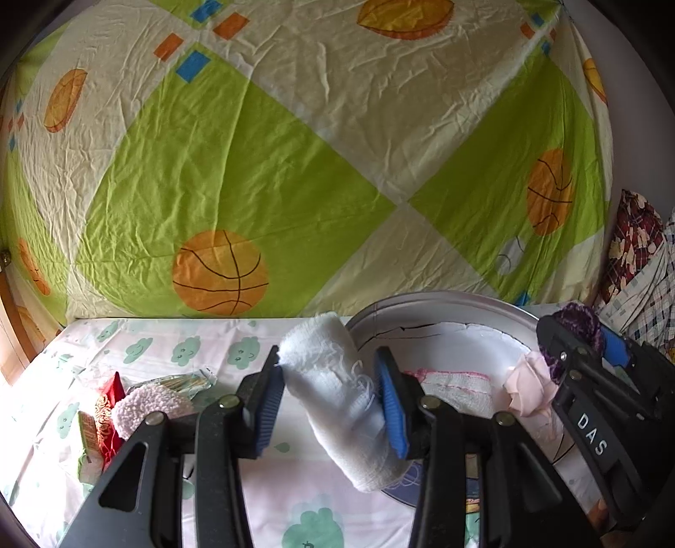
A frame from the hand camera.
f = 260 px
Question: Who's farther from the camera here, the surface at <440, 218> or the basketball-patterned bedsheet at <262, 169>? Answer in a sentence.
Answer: The surface at <440, 218>, it's more distant.

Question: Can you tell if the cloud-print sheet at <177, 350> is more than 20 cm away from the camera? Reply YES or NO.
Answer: YES

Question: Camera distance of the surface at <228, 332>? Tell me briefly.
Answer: Estimated at 37 cm.

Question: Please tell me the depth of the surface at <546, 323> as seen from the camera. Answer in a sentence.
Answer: Its depth is about 12 cm.

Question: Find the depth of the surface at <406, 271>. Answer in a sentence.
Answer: The surface at <406, 271> sits about 38 cm away.

